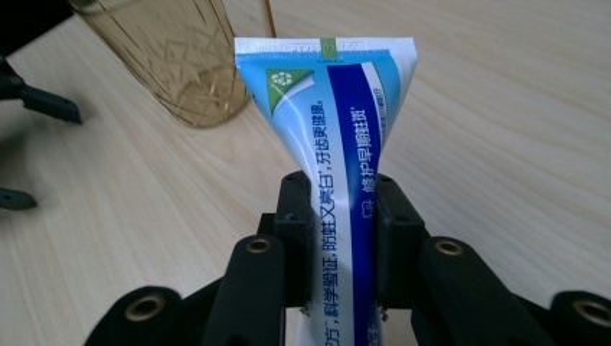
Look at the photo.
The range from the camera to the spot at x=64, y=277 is 8 in.
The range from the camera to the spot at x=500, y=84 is 8 in.
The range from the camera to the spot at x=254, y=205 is 8 in.
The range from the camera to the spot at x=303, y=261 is 3 in.
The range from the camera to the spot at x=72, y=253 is 8 in.
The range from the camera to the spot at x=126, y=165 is 9 in.
